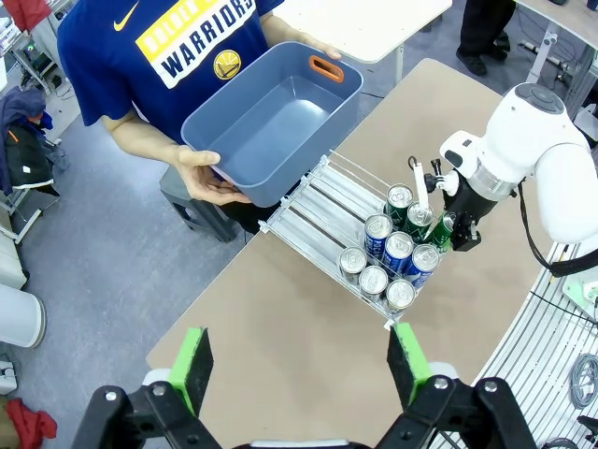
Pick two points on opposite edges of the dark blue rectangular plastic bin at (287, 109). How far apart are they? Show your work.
Physical span ≈ 29.1 cm
Opposite edges: (218, 173), (337, 61)
Span in pixels = sqrt((337 - 218)^2 + (173 - 61)^2) = 163 px
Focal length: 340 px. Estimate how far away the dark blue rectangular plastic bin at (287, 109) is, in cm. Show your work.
Depth = focal length * physical span / span in pixels = 340 * 29.1 / 163 = 60.7 cm
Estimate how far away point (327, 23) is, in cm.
107.2
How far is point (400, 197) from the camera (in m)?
0.611
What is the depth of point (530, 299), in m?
0.740
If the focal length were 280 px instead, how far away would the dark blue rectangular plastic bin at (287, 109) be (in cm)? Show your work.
Depth = focal length * physical span / span in pixels = 280 * 29.1 / 163 = 50.0 cm
